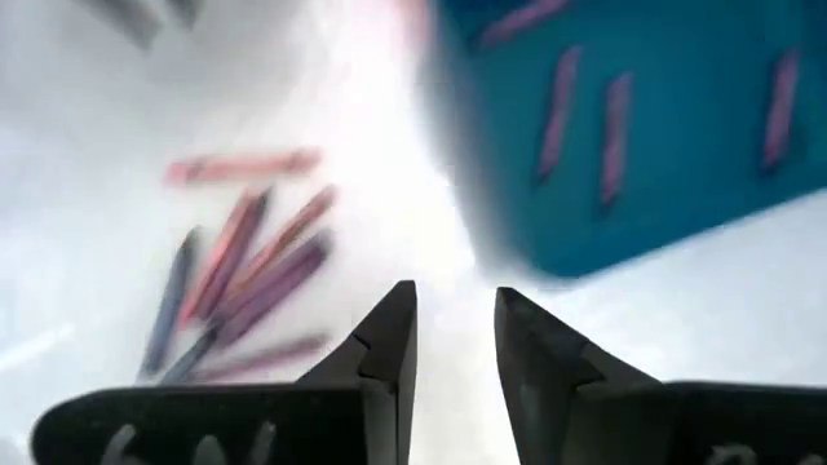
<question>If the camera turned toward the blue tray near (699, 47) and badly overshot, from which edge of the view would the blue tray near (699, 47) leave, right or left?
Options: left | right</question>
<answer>left</answer>
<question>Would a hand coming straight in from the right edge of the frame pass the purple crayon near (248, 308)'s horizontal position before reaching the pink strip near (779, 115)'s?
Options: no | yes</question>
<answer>no</answer>
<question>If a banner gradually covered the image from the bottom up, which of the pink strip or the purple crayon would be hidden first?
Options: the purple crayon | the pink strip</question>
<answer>the purple crayon</answer>
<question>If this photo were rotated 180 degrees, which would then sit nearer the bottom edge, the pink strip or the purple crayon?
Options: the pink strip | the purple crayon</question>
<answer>the pink strip</answer>
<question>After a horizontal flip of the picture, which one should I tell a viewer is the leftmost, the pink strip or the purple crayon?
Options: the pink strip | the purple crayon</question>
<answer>the pink strip</answer>
